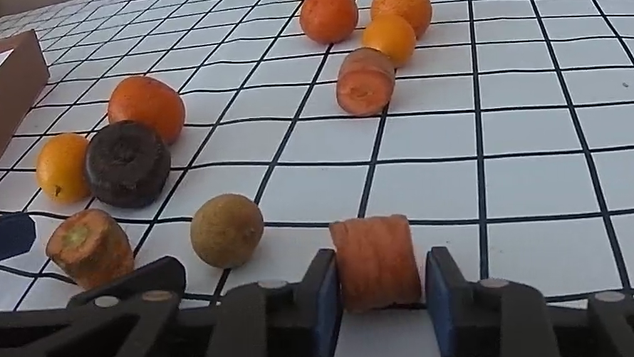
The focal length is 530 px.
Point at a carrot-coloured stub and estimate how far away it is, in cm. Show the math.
Pixel: (375, 259)
Endpoints: (368, 218), (384, 306)
Apparent size = √((384 - 368)² + (306 - 218)²) = 89 px
Actual size ≈ 2.4 cm
Distance = focal length · actual size / apparent size = 530 · 2.4 / 89 = 14.3 cm
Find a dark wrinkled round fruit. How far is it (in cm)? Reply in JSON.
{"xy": [126, 156], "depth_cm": 22.1}
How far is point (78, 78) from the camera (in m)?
0.38
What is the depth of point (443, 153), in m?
0.23
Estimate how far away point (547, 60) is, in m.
0.29
